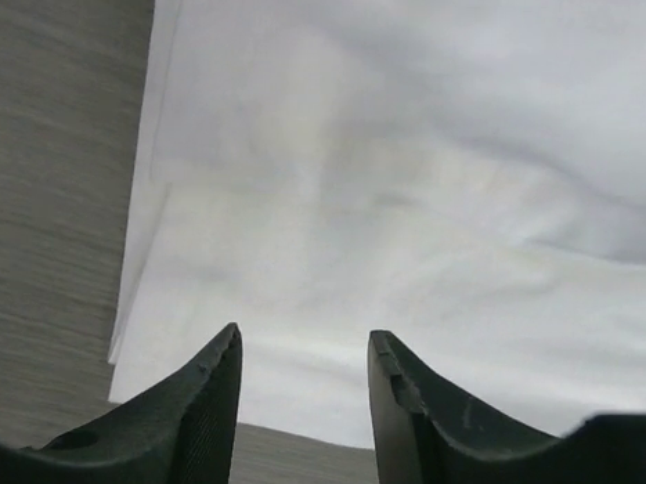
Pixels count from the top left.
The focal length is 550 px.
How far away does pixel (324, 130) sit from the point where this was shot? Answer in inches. Approx. 8 inches.
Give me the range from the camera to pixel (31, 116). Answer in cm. Approx. 19 centimetres.
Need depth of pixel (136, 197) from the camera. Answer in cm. Approx. 20 centimetres.
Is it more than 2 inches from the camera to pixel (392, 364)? Yes.
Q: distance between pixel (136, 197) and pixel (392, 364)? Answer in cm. Approx. 13 centimetres.
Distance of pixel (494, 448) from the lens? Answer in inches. Approx. 3 inches.
